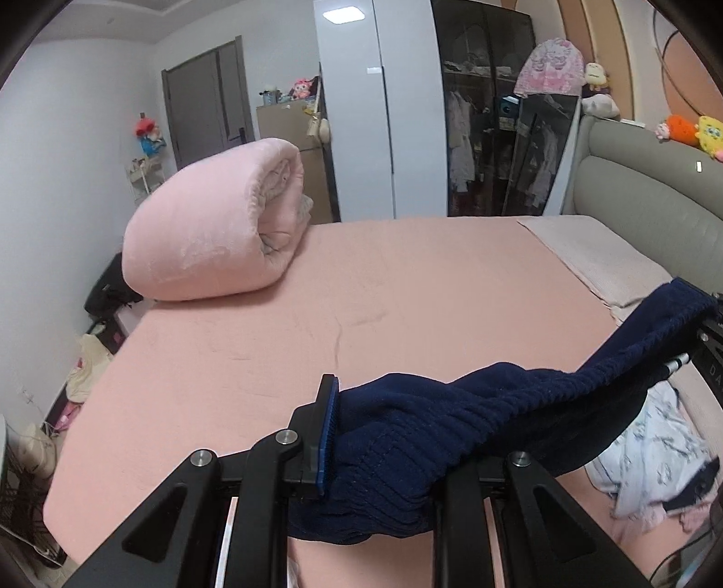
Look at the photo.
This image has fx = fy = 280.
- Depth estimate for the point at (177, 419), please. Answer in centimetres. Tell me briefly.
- 45.3 centimeters from the camera.
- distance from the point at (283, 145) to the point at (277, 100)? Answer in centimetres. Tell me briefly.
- My estimate is 116.4 centimeters.
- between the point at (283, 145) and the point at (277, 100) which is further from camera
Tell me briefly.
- The point at (277, 100) sits farther back.
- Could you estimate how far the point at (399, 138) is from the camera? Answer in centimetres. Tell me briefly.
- The point at (399, 138) sits about 164.0 centimeters away.
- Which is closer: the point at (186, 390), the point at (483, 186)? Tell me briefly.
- The nearer one is the point at (186, 390).
